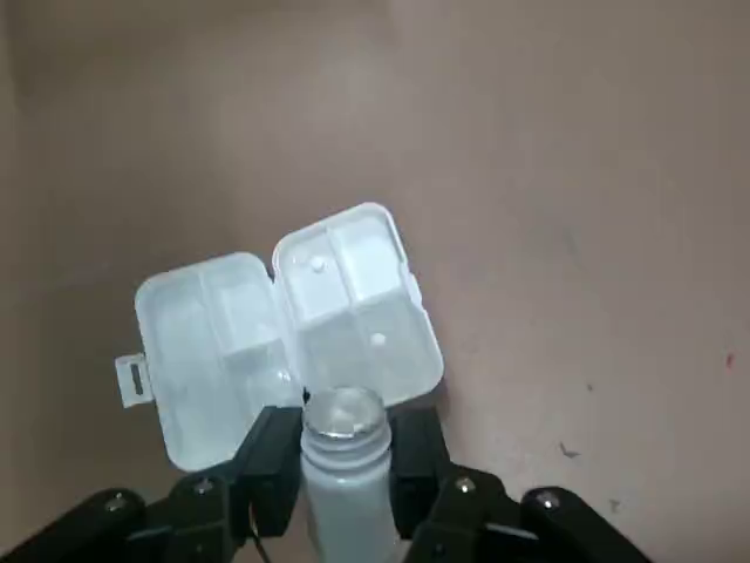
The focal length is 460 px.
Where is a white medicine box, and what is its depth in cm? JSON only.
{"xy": [238, 339], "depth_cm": 25.7}
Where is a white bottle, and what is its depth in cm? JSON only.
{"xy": [347, 431], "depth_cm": 12.0}
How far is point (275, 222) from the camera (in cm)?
28.3
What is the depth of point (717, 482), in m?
0.239
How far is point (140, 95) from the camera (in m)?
0.307
